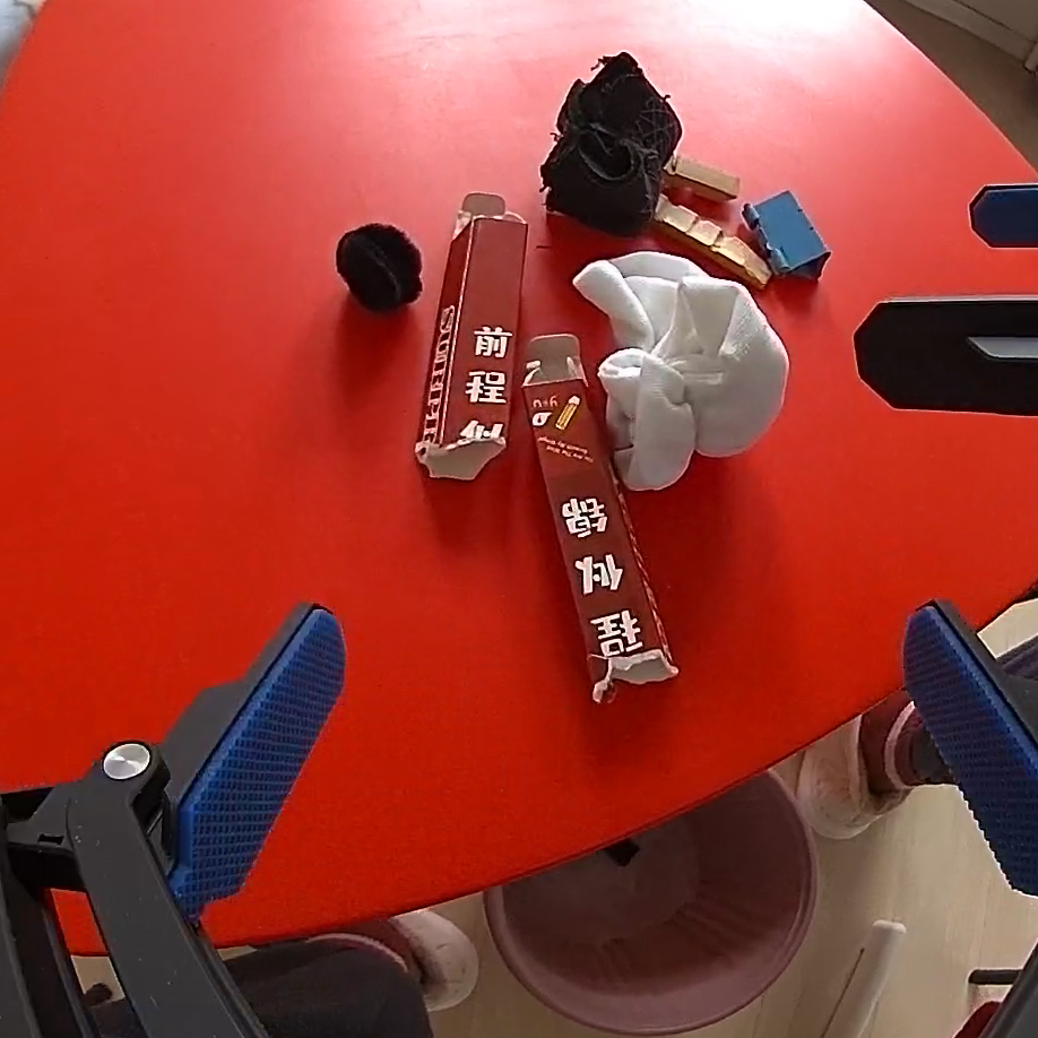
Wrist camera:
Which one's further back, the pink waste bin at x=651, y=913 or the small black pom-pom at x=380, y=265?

In this photo, of the pink waste bin at x=651, y=913 and the small black pom-pom at x=380, y=265, the more distant one is the pink waste bin.

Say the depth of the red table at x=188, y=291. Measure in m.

Measured from the camera, the red table at x=188, y=291 is 0.183 m away.

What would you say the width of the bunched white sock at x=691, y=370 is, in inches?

To grasp the bunched white sock at x=691, y=370, the gripper must open about 1.7 in.

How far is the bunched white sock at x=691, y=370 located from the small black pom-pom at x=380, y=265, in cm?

distance from the bunched white sock at x=691, y=370 to the small black pom-pom at x=380, y=265 is roughly 8.6 cm

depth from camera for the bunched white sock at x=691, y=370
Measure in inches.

The bunched white sock at x=691, y=370 lies at roughly 6.3 in from the camera.

